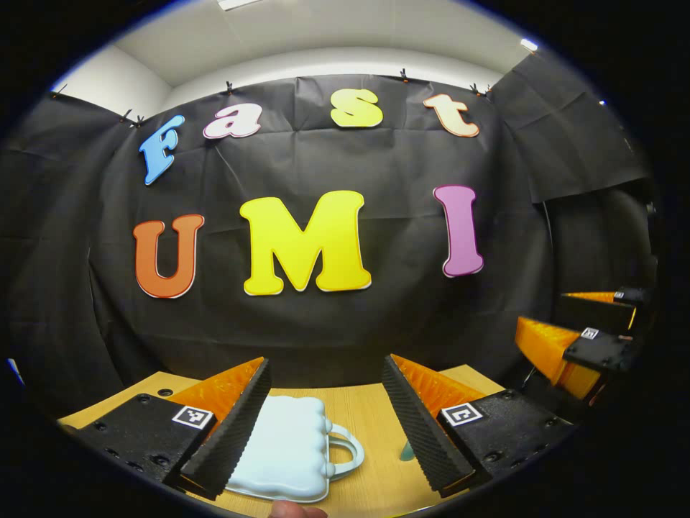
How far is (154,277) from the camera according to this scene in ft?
1.66

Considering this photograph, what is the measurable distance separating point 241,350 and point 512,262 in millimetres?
882

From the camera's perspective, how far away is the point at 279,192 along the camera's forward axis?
546 millimetres

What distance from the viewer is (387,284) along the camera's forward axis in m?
0.58

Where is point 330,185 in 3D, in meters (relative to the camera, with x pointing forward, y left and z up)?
(0.558, 0.034, 0.214)

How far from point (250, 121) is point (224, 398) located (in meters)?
0.77

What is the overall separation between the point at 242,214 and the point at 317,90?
21.80 inches

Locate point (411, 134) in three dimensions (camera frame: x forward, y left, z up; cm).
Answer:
(58.7, -21.2, 43.7)

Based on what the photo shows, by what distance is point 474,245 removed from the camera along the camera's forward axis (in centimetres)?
58.6

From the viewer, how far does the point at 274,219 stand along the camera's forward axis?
0.55 meters

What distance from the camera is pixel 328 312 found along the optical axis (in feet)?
1.86

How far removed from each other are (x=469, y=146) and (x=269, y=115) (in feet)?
2.21

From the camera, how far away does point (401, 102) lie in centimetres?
59.5

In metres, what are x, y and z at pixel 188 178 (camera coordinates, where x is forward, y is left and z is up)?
(0.520, 0.460, 0.278)

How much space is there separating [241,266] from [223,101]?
0.69m

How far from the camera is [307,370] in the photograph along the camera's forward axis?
1.844ft

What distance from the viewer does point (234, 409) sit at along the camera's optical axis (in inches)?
2.64

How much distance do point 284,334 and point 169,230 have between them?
48.1cm
